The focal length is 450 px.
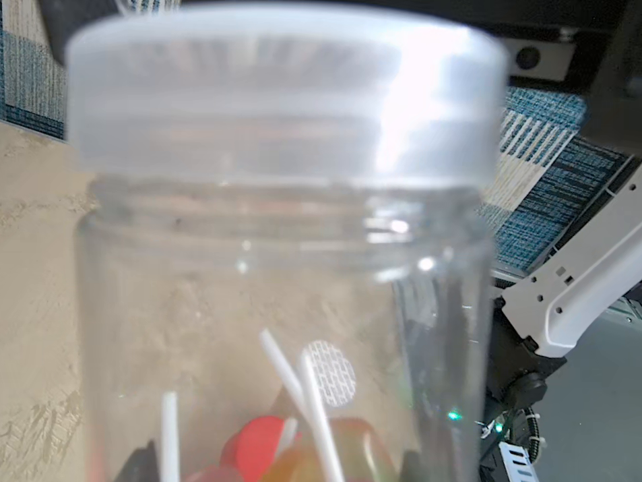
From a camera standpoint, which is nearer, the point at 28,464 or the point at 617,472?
the point at 28,464

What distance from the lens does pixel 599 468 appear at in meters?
0.58

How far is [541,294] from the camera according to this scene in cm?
44.5

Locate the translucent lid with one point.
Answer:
(284,88)

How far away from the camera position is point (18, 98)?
2.052 ft

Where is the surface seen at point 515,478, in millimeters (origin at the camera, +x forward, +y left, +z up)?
(517, -203, -236)

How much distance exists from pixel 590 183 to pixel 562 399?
31.0cm

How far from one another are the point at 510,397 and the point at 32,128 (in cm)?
72.2

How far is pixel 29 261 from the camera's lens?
1.513 ft

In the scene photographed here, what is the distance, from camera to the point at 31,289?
1.444 ft

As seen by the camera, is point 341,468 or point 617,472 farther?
point 617,472

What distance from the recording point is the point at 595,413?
64.6cm

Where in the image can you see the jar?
(284,284)

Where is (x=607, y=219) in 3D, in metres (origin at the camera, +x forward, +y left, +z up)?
(0.412, -0.242, 0.019)

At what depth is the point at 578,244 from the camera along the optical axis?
16.85 inches

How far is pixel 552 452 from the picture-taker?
1.861ft

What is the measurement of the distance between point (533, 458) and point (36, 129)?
786 mm

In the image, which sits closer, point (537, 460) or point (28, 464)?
point (28, 464)
